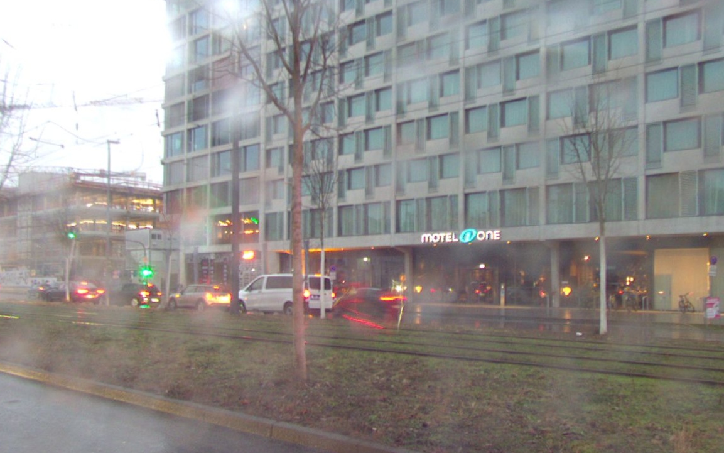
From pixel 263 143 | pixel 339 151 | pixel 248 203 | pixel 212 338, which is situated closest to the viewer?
pixel 212 338

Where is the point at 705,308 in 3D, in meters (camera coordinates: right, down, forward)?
(15.00, 3.52, 27.72)

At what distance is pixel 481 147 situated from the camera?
42262mm

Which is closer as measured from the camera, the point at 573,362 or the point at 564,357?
the point at 573,362

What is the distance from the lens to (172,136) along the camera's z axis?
69.4m

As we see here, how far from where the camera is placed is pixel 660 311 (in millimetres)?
36421

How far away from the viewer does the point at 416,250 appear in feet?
156

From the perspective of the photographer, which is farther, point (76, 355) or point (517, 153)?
point (517, 153)

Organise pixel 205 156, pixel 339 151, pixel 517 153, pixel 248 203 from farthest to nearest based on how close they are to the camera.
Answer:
pixel 205 156 > pixel 248 203 > pixel 339 151 > pixel 517 153

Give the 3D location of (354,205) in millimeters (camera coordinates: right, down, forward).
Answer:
(-604, -1541, 48925)

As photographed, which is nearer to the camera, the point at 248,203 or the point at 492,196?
the point at 492,196

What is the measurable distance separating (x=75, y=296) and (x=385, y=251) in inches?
918

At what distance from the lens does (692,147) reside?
34.4 m

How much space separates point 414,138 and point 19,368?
126ft

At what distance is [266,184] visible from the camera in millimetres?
55699

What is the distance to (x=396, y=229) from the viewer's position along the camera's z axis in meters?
46.5

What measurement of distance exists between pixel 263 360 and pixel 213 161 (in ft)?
186

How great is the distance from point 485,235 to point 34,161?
3116 cm

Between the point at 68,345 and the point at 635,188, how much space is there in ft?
105

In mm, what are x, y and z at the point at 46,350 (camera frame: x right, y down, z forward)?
(-5820, 2227, 11284)

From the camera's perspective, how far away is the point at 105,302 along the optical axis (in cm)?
3249

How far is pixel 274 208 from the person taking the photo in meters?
54.8

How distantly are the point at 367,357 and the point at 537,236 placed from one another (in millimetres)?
30785
